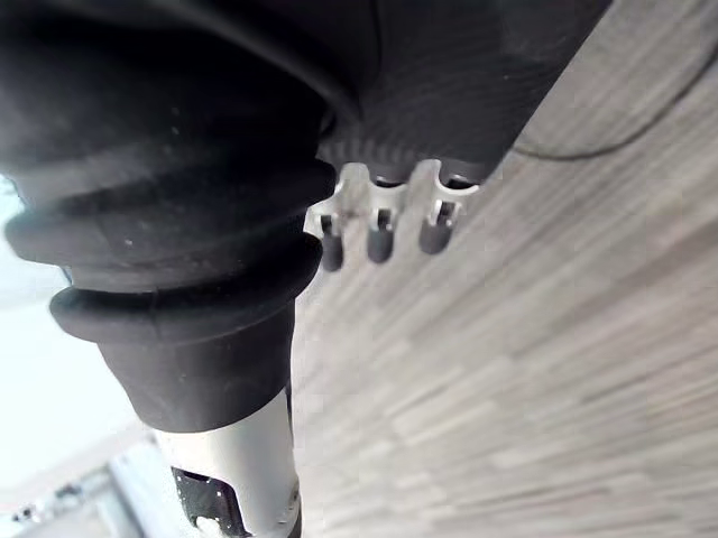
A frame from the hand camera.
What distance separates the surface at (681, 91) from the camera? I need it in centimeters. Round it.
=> About 33 centimeters
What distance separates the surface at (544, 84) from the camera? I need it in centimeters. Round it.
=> About 8 centimeters
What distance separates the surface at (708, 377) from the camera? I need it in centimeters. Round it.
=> About 39 centimeters
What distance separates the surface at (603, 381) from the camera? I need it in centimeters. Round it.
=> About 47 centimeters
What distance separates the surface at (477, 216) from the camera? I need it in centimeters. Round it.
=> About 52 centimeters
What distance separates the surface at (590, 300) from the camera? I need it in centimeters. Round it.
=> About 45 centimeters
